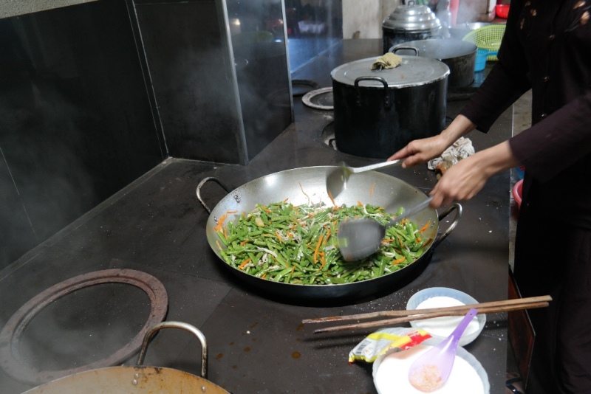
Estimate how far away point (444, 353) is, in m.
0.75
